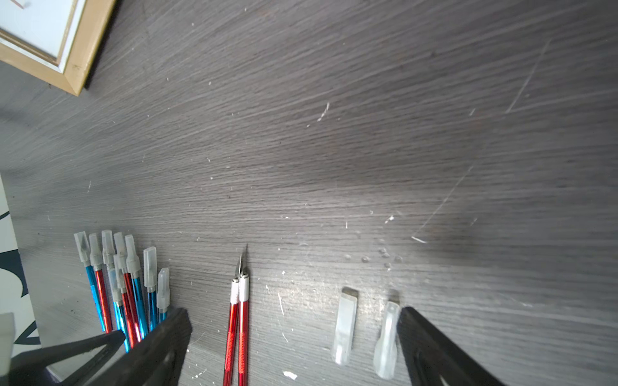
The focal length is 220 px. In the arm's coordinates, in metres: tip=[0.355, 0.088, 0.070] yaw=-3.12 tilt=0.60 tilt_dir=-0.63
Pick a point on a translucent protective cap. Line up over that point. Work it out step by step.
Translucent protective cap: at (151, 251)
Going straight down, the gripper lands at: (341, 266)
Gap right in the image: about -0.221 m
Gap up in the image: about -0.027 m (measured parallel to the ground, though from here the point appears above the landing spot)
Image right, in the arm's axes = (cos(yaw), sin(yaw)) = (cos(-3.12), sin(-3.12)) = (-1.000, -0.022)
Image up, in the arm's axes = (-sin(yaw), cos(yaw)) = (0.022, -1.000)
Move = gap right * image right + gap up * image up = -0.221 * (-1.000, -0.022) + (-0.027) * (0.022, -1.000) = (0.220, 0.032) m
New position = tip + move = (0.355, 0.088) + (0.220, 0.032) = (0.575, 0.120) m
Distance to move = sqrt(0.220^2 + 0.032^2) = 0.222 m
Lined up before the move (within 0.02 m)? 0.222 >= 0.02, so no
